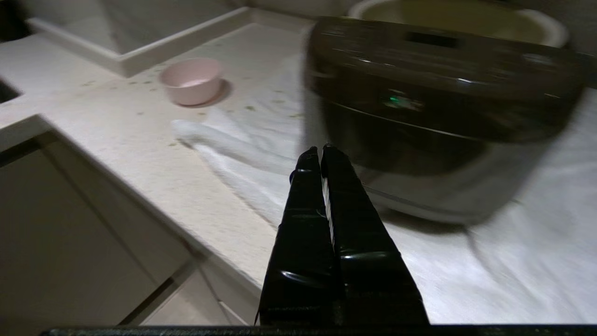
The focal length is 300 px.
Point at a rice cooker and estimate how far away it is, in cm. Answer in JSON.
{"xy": [440, 104], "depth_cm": 23.1}
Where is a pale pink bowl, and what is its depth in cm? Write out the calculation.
Pixel: (191, 92)
Endpoints: (163, 87), (220, 76)
Apparent span = sqrt((220 - 163)^2 + (87 - 76)^2) = 58 px
Real span: about 10.4 cm
Depth = focal length * real span / apparent span = 300 * 10.4 / 58 = 53.8 cm
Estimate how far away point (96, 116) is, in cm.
56.0
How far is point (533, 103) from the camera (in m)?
0.22
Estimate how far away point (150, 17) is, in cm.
67.3
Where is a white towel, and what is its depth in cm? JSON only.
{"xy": [504, 271], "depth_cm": 30.6}
